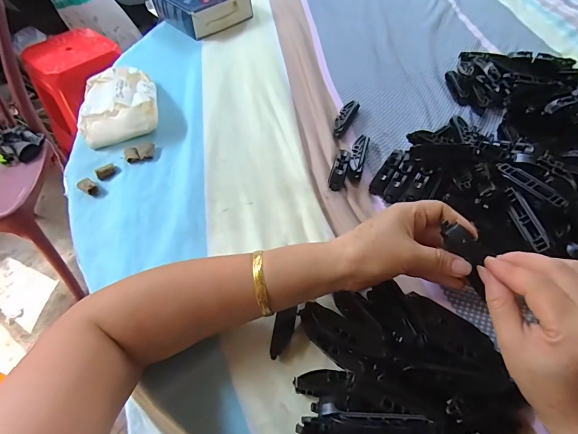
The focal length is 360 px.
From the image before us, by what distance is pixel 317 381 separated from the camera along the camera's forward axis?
303 mm

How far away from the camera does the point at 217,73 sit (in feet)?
2.005

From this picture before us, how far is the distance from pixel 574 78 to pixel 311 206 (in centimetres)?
46.4

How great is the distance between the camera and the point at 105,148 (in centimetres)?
50.8

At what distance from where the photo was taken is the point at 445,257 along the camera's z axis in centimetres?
28.9

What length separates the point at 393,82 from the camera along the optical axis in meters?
0.594

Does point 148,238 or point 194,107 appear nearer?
point 148,238

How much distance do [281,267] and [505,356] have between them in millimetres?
170

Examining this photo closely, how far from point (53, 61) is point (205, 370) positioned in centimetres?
151.3

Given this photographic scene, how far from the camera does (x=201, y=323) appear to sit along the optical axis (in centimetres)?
29.5

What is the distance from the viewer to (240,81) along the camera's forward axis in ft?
1.955

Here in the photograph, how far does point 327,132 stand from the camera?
19.96 inches

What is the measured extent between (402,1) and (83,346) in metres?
0.855

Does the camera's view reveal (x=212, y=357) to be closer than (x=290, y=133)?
Yes

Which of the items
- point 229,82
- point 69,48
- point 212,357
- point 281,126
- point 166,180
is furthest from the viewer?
point 69,48

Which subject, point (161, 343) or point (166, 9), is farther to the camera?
point (166, 9)

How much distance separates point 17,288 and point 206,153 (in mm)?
1336

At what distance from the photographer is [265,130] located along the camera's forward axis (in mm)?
518

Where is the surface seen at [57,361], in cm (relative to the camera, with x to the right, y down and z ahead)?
(-16.9, 10.6, 27.1)

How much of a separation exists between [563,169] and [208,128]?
44.5 cm

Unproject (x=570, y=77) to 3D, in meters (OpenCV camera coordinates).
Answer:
(0.424, -0.211, 0.538)

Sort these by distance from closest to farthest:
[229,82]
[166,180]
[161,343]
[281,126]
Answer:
1. [161,343]
2. [166,180]
3. [281,126]
4. [229,82]

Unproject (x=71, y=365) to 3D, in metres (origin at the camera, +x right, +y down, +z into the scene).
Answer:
(-0.161, 0.110, 0.275)
